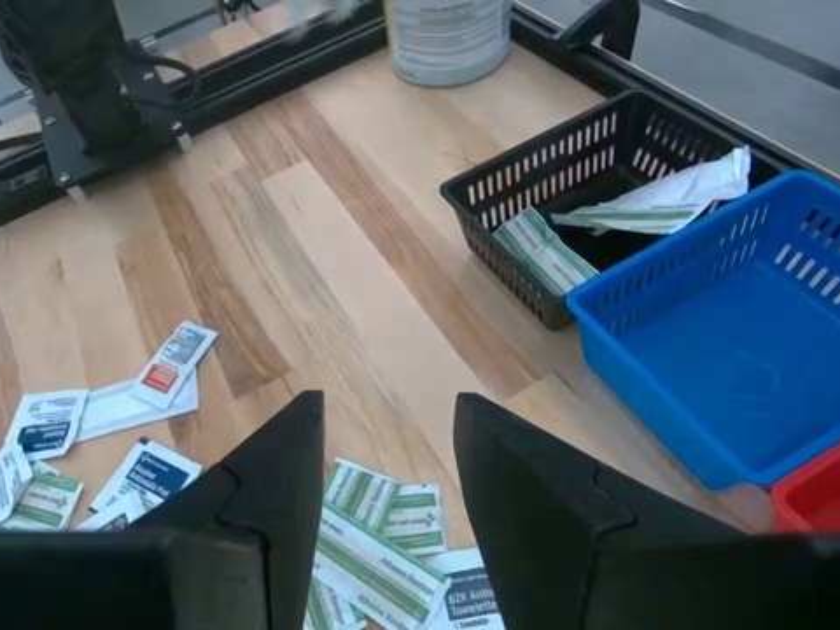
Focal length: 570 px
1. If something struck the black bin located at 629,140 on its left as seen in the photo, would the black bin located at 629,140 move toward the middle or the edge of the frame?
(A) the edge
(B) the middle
(A) the edge
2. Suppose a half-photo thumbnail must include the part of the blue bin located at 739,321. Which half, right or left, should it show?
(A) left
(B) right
(B) right
